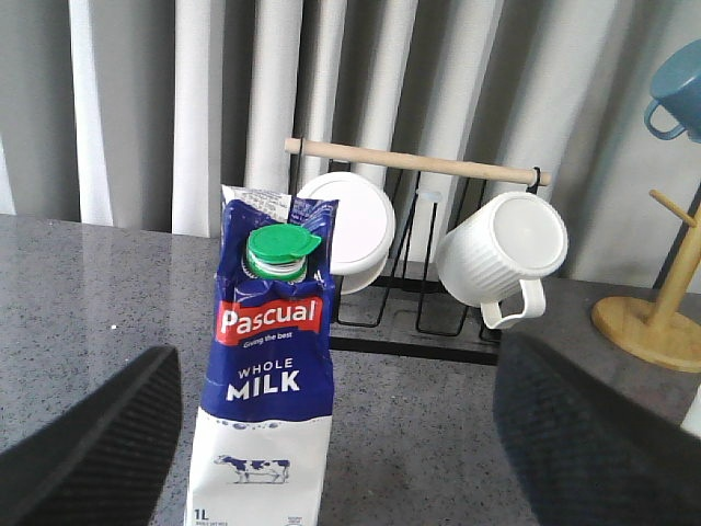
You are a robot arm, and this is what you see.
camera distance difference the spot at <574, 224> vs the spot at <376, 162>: 238 mm.
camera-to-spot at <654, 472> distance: 65 mm.
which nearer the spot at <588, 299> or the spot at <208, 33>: The spot at <208, 33>.
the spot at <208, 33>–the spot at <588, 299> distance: 530 mm.
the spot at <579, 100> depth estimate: 606 mm.
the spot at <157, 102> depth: 617 mm.
